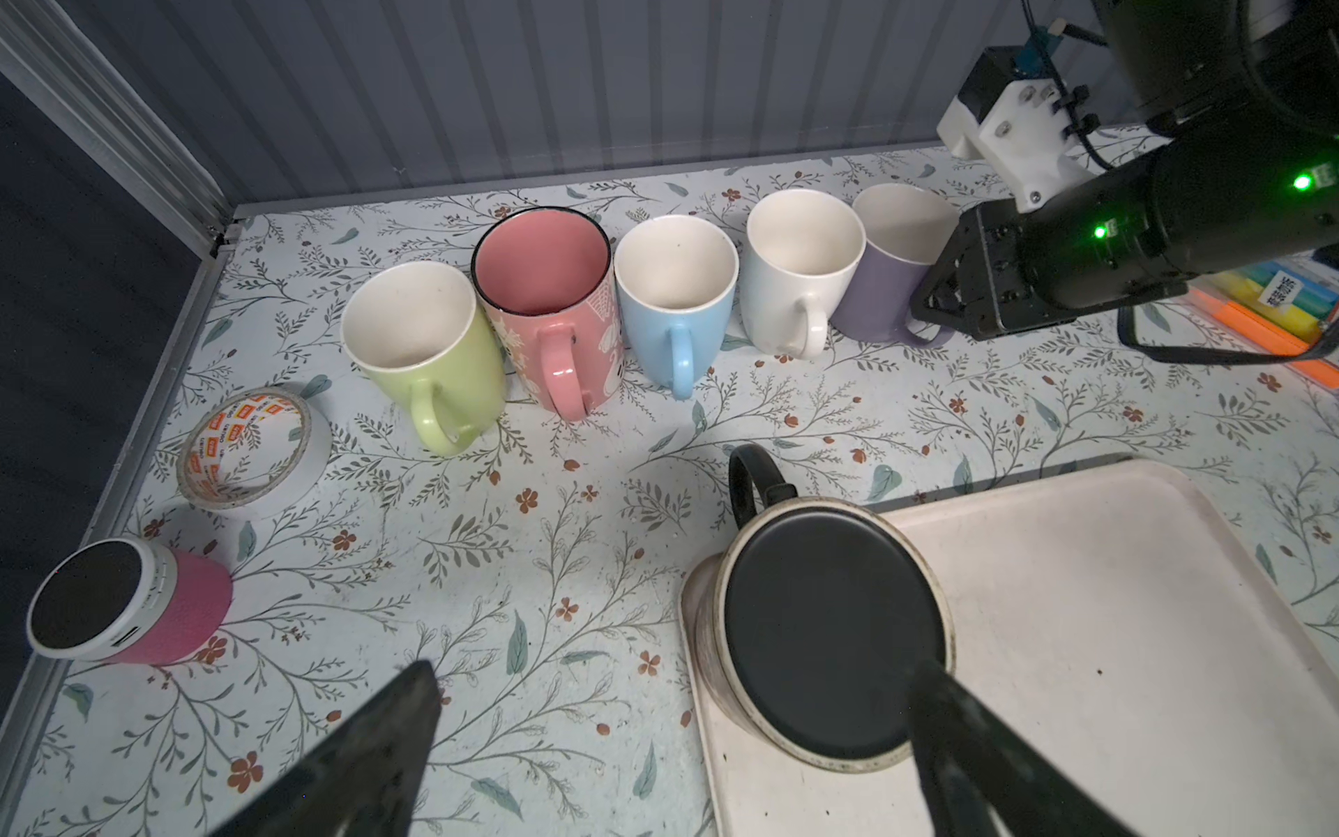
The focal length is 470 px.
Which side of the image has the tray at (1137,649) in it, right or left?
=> right
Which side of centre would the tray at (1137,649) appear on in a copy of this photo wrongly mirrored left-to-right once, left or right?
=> left
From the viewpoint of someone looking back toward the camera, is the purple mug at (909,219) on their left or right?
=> left
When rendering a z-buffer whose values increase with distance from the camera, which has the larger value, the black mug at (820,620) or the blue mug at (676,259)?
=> the blue mug
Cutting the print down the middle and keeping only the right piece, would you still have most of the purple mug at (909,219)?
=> yes
